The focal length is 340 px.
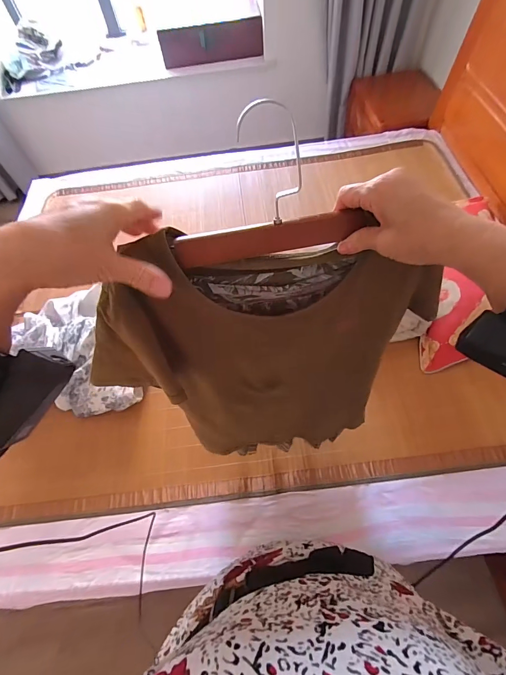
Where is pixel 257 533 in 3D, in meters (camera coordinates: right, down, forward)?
(0.011, 0.513, 0.897)

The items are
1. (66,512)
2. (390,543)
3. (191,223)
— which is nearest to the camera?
(390,543)

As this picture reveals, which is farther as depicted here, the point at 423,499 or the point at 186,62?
the point at 186,62

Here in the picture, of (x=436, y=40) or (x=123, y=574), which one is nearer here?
(x=123, y=574)

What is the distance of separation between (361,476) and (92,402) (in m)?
0.818

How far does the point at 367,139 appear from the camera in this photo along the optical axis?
1696 millimetres

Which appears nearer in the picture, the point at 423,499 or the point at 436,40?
the point at 423,499

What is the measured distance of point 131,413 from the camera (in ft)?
3.521

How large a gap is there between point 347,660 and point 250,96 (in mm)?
2599

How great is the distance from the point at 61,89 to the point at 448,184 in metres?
2.269

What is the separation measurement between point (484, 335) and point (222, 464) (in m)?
0.860

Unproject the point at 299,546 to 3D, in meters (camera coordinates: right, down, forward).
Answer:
(0.057, 0.254, 0.417)

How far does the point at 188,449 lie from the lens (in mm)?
1010

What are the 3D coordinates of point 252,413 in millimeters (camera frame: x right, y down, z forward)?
(-1, 150, 680)

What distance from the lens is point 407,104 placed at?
183.0 centimetres

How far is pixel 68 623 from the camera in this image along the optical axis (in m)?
1.240

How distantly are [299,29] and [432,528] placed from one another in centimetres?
237.3

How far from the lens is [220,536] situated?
2.978 feet

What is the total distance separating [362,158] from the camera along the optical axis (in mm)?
1639

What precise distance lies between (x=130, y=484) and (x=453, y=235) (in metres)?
1.010

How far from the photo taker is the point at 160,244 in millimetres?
311

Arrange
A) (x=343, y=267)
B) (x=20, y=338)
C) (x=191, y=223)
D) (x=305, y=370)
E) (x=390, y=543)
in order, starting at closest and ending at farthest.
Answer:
(x=343, y=267) → (x=305, y=370) → (x=390, y=543) → (x=20, y=338) → (x=191, y=223)

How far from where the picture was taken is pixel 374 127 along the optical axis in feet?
5.759
